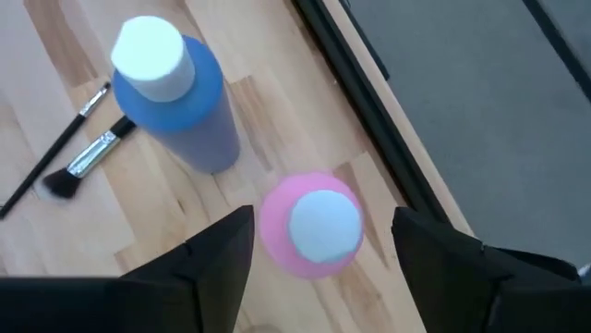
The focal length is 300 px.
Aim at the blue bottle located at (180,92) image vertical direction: Up
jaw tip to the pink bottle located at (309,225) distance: 0.6 cm
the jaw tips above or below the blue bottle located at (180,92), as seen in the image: Below
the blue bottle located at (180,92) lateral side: Left
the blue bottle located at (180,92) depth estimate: 13.0 cm
